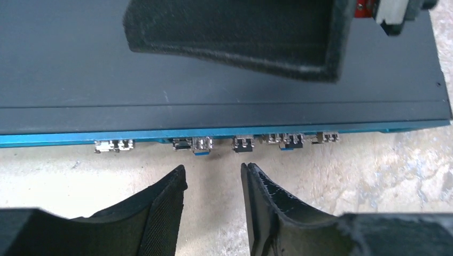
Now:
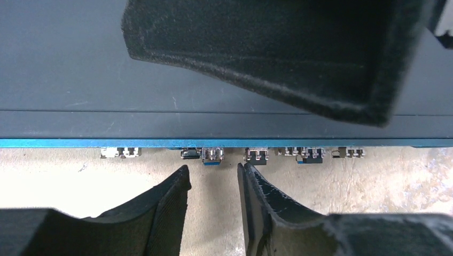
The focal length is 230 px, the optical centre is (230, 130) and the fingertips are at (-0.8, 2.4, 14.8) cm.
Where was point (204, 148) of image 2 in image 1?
[195, 137]
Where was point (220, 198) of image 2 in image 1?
[211, 187]
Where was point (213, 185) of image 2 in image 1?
[204, 175]
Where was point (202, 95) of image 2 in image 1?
[192, 89]
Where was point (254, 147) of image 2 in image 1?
[241, 135]
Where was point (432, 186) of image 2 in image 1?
[400, 167]
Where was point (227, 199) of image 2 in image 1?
[217, 187]
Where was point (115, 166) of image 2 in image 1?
[108, 161]
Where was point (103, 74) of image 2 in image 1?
[98, 71]
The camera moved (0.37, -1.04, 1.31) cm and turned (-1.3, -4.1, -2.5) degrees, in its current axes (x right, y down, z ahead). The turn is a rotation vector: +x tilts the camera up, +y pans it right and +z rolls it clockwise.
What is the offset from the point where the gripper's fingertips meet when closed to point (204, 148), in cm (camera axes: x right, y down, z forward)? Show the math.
In image 1: (195, 137)
Lens distortion: small
Corrected for the turn = (195, 137) rotated by (1.3, 4.1, 2.5) degrees = (212, 131)
Shift in y = 131 - 148 = -17 px
Pixels from centre = 131 - 130 = 1 px
Depth = (focal length × move down - pixels from centre × move ahead) / shift = (230 × (-1.04) - 1 × 1.31) / (-17) = (-239.2 - 1.31) / (-17) = -240.51 / (-17) = 14.1 cm
Right of the camera = (x - centre x) × depth / focal length = (204 - 230) × 14.1 / 230 = -1.6 cm
Down from the camera = (y - centre y) × depth / focal length = (148 - 130) × 14.1 / 230 = 1.1 cm
From the fingertips = (right, down, depth) - fingertips = (-1.6, 1.1, 14.1) - (-0.8, 2.4, 14.8) = (-0.8, -1.3, -0.7) cm
Is that point where the fingertips would close? maybe
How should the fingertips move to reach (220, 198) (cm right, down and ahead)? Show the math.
In image 1: (211, 187)
Lens distortion: small
Corrected for the turn = (211, 187) rotated by (1.3, 4.1, 2.5) degrees = (225, 181)
Shift in y = 181 - 198 = -17 px
Pixels from centre = 181 - 130 = 51 px
Depth = (focal length × move down - pixels from centre × move ahead) / shift = (230 × (-1.04) - 51 × 1.31) / (-17) = (-239.2 - 66.81) / (-17) = -306.01 / (-17) = 18.0 cm
Right of the camera = (x - centre x) × depth / focal length = (220 - 230) × 18.0 / 230 = -0.8 cm
Down from the camera = (y - centre y) × depth / focal length = (198 - 130) × 18.0 / 230 = 5.3 cm
From the fingertips = (right, down, depth) - fingertips = (-0.8, 5.3, 18.0) - (-0.8, 2.4, 14.8) = (0.0, 2.9, 3.2) cm
Is that point where the fingertips would close? no
